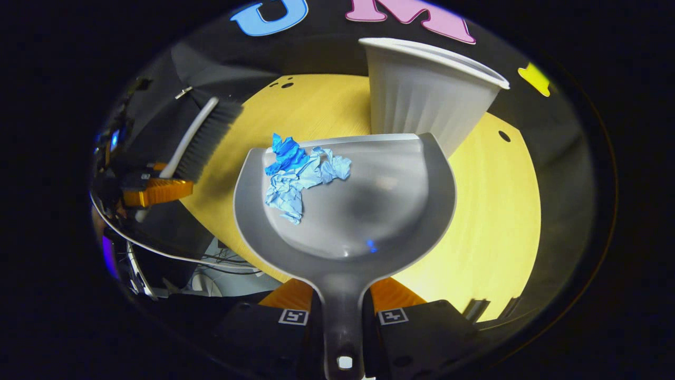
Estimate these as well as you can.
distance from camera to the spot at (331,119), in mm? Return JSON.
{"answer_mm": 364}
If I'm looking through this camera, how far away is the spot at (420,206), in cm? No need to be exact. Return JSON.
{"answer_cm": 14}
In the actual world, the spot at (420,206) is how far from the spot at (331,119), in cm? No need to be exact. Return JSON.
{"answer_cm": 32}
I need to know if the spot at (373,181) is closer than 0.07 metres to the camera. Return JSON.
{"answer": false}
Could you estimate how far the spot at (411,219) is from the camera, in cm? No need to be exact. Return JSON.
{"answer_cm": 14}
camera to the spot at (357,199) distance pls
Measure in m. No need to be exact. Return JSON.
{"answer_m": 0.15}
